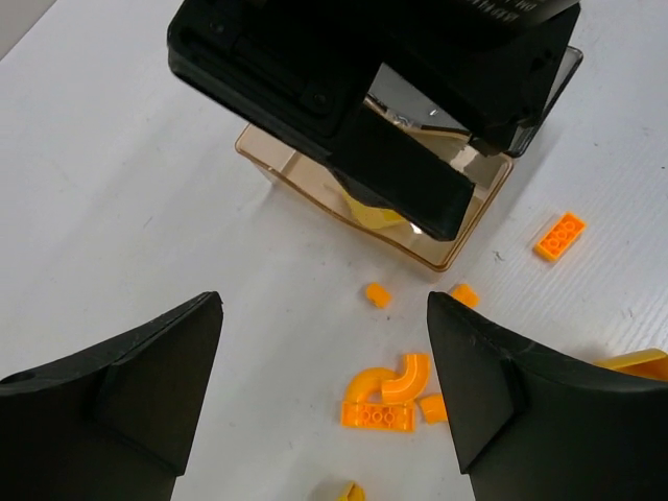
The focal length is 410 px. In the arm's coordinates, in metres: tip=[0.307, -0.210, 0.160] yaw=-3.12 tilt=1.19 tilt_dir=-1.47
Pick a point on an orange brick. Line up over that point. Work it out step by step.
Orange brick: at (569, 227)
Going straight down, the gripper lands at: (370, 337)
Error right in the image: about 0.138 m
Error up in the image: about 0.068 m
Image right, in the arm's axes = (cos(yaw), sin(yaw)) = (cos(-3.12), sin(-3.12)) = (-1.000, -0.022)
Image up, in the arm's axes = (-sin(yaw), cos(yaw)) = (0.022, -1.000)
Move = error right * image right + error up * image up = 0.138 * (-1.000, -0.022) + 0.068 * (0.022, -1.000) = (-0.137, -0.071) m
Target = tip + move = (0.307, -0.210) + (-0.137, -0.071) = (0.170, -0.281) m
Length of the move = sqrt((-0.137)^2 + (-0.071)^2) = 0.154 m
Lined up before moving (within 0.02 m)? 0.154 >= 0.02, so no
